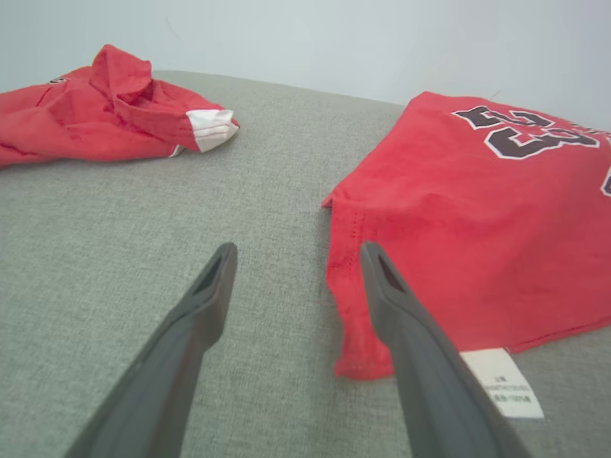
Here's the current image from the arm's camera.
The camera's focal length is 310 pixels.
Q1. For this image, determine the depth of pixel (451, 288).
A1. 0.162 meters

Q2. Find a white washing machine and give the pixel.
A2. Not found

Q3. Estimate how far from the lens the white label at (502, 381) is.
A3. 0.141 meters

